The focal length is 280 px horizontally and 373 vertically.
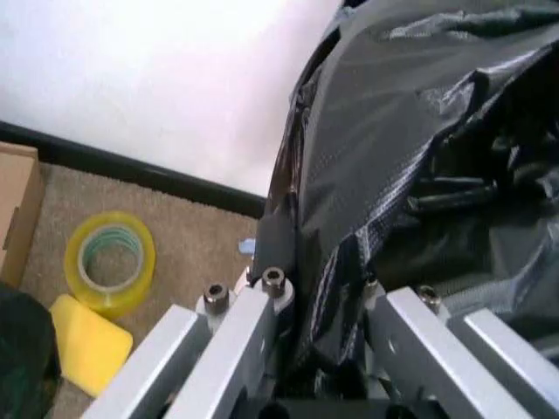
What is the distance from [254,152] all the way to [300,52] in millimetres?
156

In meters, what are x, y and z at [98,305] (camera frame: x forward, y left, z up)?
(0.397, 0.251, -0.102)

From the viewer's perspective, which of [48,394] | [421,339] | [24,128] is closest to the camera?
[421,339]

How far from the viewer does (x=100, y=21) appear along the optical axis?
1.096 ft

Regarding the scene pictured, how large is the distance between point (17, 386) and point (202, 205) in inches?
12.73

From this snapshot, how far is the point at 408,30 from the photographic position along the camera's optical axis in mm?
100

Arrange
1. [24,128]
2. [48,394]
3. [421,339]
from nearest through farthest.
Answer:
[421,339] → [48,394] → [24,128]

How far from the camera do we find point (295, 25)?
342 mm

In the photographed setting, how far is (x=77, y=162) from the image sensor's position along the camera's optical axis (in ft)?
1.564

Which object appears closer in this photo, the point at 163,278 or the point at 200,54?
the point at 200,54

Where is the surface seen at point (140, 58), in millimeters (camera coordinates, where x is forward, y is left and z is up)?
(363, 174, 144)

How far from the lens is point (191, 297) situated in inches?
19.29

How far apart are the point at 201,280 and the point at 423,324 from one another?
1.552ft

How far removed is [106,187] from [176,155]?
0.442ft

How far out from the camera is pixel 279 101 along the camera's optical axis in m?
0.418

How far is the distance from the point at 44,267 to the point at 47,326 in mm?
119

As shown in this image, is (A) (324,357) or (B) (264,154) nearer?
(A) (324,357)

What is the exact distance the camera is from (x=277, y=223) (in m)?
0.115

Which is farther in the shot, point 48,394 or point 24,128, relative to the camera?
point 24,128

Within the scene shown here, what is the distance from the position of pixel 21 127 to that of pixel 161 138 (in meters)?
0.213

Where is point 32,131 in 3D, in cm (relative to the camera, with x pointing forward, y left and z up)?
(44.6, 38.4, 9.2)

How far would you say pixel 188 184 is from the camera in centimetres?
52.4

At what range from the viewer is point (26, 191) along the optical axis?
404 mm
